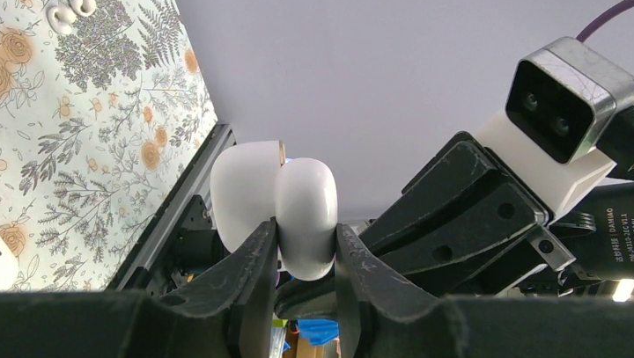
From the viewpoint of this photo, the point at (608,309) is 1.3 inches away.
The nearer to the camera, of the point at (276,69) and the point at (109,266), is the point at (109,266).
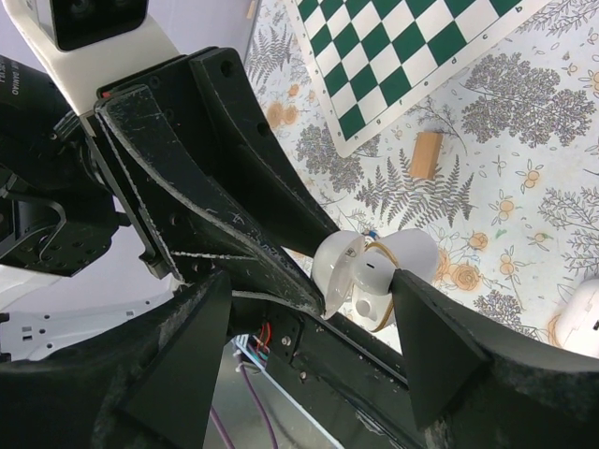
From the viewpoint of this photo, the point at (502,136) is 15.5 inches away.
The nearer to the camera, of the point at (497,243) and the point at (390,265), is the point at (390,265).
